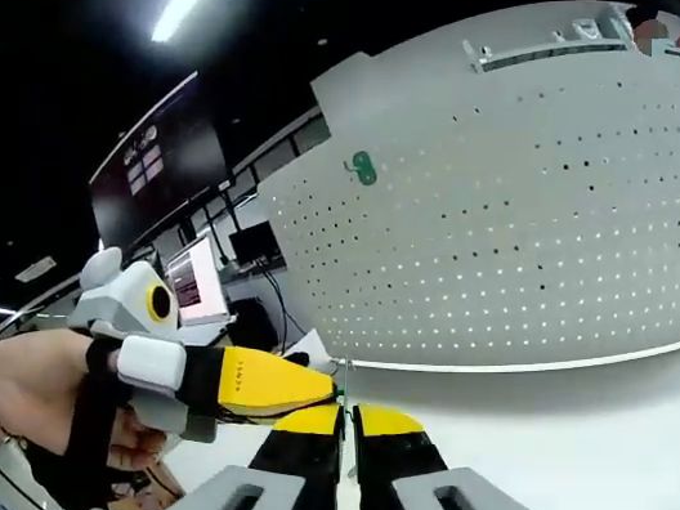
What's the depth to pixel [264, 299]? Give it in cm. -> Somewhere near 257.4 cm.
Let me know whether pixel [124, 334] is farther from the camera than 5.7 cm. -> Yes.
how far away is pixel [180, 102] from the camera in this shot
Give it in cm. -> It's 53.5 cm away.
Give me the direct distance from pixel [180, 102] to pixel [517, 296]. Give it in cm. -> Looks like 80.9 cm.
